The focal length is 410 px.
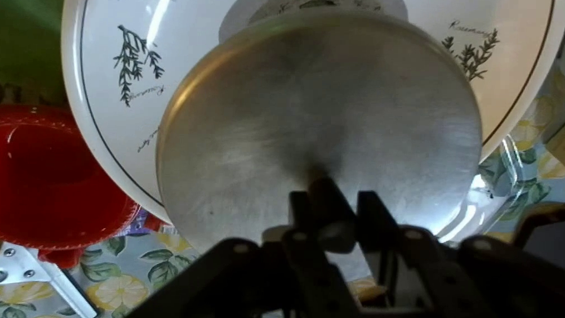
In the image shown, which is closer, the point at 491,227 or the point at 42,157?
the point at 42,157

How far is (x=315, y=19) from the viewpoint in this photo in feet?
0.465

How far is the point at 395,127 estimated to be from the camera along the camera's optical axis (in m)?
0.167

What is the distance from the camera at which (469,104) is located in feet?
0.547

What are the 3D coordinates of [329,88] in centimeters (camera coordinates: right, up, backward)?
(1.7, 2.6, -15.4)

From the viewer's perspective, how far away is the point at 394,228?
134mm

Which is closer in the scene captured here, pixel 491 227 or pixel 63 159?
pixel 63 159

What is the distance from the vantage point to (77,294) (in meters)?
0.477

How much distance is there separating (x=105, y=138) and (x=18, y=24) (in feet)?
0.316

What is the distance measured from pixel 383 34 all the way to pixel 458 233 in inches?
17.78

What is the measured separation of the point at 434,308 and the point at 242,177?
0.095 m

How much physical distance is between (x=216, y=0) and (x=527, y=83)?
0.774ft

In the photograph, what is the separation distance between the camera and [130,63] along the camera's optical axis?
0.279 metres

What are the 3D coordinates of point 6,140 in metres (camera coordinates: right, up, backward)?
(-0.229, 0.016, -0.329)

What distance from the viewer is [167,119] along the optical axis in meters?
0.153

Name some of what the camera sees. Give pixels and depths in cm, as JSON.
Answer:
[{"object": "bowl", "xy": [103, 76], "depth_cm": 26.2}, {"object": "lid", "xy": [315, 92], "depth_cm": 15.4}, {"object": "red dish", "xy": [26, 182], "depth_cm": 35.3}]

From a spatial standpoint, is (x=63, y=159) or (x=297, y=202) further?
(x=63, y=159)

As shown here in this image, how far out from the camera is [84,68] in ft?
0.798
